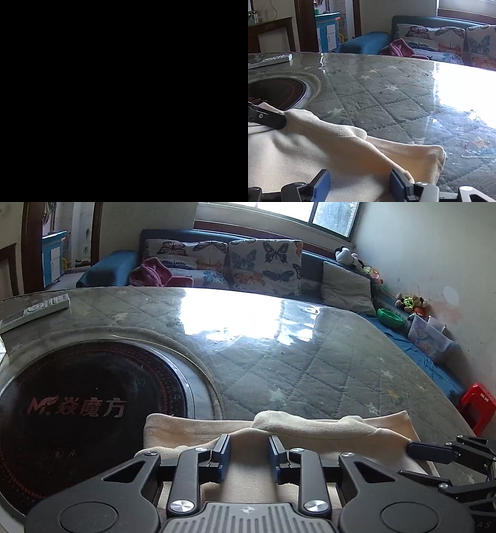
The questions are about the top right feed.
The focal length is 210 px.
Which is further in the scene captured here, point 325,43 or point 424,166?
point 325,43

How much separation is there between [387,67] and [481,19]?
1.938m

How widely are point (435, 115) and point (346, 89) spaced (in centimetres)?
16.4

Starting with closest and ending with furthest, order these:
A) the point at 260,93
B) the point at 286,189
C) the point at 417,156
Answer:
the point at 286,189
the point at 417,156
the point at 260,93

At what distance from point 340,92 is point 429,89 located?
0.155 m

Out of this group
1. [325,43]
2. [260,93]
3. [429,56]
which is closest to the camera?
[260,93]

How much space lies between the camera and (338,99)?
329 mm

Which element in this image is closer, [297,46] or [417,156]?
[417,156]

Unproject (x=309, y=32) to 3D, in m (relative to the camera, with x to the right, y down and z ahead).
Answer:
(-0.784, -0.900, 2.476)

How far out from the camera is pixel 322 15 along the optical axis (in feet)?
9.481

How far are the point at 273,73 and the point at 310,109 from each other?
0.859 feet

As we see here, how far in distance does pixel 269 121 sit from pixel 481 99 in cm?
32.0

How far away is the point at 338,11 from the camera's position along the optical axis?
402.5 cm

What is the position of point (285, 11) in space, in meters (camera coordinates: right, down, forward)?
(-1.067, -1.172, 2.279)

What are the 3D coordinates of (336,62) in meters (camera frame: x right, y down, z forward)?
(-0.090, -0.100, 0.525)

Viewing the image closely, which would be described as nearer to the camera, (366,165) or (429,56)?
(366,165)

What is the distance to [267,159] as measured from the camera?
16.3 cm

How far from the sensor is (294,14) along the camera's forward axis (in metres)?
2.270

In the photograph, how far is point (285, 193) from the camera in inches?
3.07

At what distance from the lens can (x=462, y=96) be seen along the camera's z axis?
12.96 inches

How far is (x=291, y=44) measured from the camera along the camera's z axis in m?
2.453

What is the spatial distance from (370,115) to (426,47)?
4.770ft

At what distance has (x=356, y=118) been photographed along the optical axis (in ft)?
0.897
